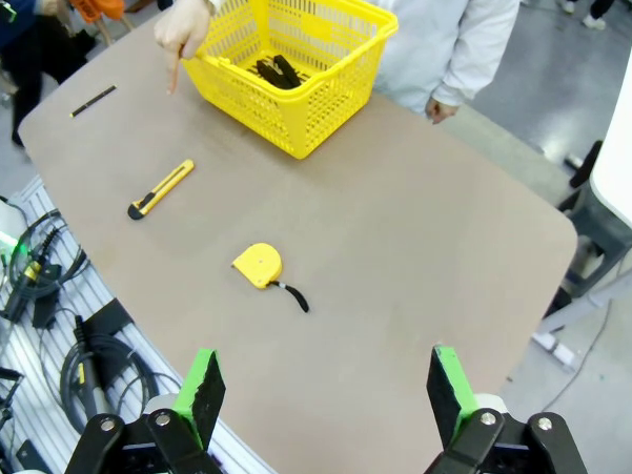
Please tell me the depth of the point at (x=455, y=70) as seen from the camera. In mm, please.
685 mm from the camera.
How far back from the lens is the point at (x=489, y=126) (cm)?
About 182.4 cm from the camera.
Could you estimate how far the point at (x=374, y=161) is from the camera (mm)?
Estimated at 627 mm.
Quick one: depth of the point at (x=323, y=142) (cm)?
Somewhere near 64.9 cm.
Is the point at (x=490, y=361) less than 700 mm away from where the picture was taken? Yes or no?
Yes.
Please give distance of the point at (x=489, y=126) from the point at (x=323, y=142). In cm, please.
154.1 cm or so.
